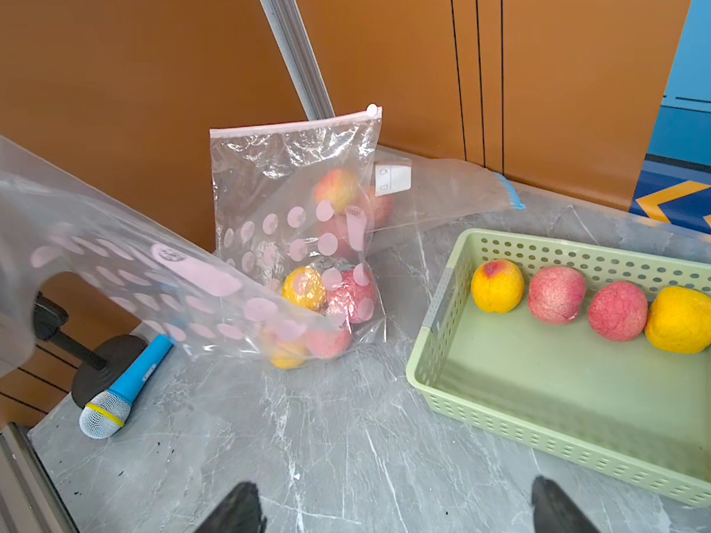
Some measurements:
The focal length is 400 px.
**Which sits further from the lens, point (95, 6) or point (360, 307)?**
point (95, 6)

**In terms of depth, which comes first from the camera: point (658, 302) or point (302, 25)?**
point (658, 302)

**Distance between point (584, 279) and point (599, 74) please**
241 mm

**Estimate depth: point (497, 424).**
383 mm

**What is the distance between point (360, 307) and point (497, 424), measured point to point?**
198 mm

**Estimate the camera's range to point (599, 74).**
467 mm

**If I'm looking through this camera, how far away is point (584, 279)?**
433 mm

